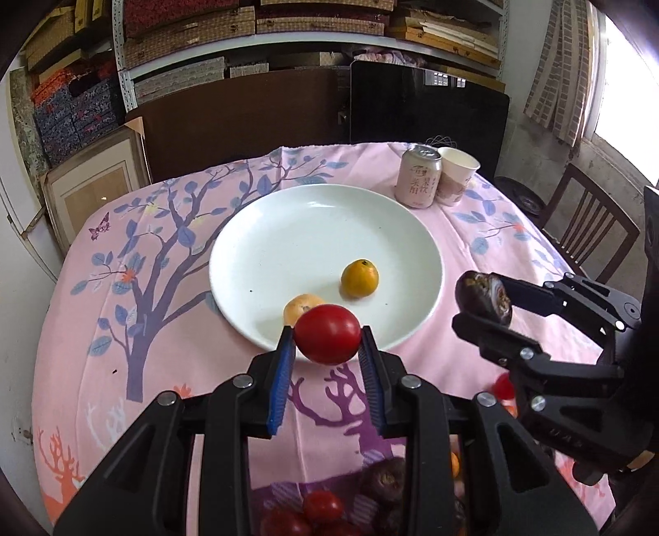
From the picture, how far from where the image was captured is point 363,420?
185mm

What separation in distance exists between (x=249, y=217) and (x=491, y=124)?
1430 millimetres

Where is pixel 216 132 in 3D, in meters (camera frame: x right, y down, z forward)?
(-0.440, -0.563, 0.843)

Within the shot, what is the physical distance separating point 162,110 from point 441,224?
105.7 cm

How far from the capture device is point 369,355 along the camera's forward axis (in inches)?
3.83

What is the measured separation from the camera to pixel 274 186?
39.4cm

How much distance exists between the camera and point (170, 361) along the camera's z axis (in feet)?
0.686

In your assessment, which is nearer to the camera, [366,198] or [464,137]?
[366,198]

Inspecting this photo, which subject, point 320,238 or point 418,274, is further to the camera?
point 320,238

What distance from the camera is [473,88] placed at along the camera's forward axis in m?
0.841

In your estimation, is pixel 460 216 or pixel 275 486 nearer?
pixel 275 486

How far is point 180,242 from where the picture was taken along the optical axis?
31.6 cm

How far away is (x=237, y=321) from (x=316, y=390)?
0.091 meters

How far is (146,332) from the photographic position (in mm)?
227

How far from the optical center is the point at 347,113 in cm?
94.1

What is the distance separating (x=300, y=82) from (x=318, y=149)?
0.582 metres

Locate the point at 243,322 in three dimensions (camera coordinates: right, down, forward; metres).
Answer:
(-0.072, 0.044, 0.212)
